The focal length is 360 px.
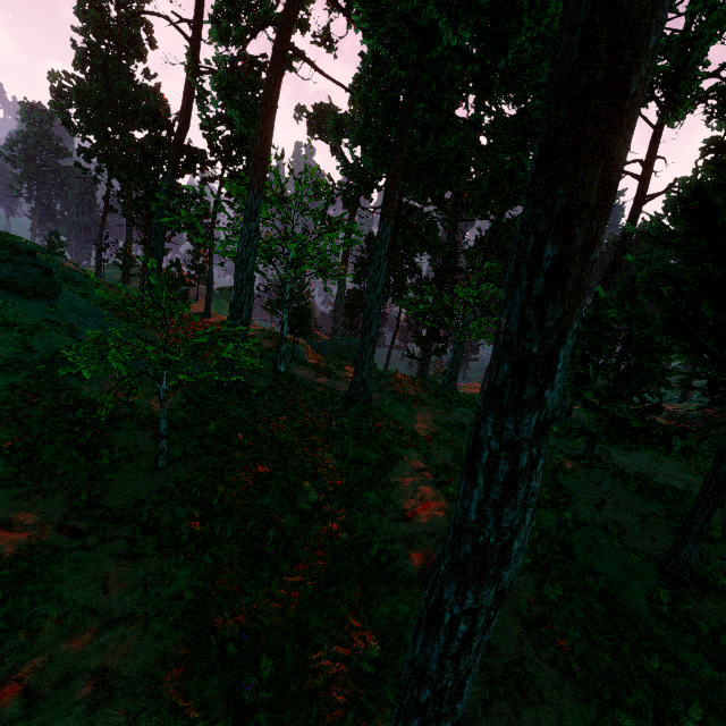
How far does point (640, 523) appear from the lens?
1050 centimetres

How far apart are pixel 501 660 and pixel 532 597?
1.84 metres

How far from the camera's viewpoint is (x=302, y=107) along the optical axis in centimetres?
5197

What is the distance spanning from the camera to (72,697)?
472 centimetres

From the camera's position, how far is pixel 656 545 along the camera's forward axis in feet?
30.9

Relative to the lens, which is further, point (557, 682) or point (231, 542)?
point (231, 542)

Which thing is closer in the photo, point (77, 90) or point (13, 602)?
point (13, 602)

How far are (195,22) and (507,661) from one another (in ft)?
103

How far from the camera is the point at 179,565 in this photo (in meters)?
7.10

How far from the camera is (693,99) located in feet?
45.6

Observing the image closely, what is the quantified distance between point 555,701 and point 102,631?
23.0 ft

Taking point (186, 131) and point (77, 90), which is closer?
point (186, 131)

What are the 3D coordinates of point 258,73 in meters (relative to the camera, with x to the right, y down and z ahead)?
(-9.43, -26.05, 32.62)

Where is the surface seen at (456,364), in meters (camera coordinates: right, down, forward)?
(9.82, 0.18, 38.09)

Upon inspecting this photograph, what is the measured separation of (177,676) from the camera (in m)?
5.16

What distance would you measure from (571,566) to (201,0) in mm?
32885

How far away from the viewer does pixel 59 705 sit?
461 centimetres

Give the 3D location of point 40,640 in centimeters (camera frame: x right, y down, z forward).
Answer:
(-466, 401, 524)

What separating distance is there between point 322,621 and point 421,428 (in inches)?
426

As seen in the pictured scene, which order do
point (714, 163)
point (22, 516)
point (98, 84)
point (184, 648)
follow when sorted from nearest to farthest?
point (184, 648) < point (714, 163) < point (22, 516) < point (98, 84)

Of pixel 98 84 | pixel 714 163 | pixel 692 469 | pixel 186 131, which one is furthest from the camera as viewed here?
pixel 98 84

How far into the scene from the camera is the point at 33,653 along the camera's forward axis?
5059 millimetres

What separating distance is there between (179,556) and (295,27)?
1154 inches
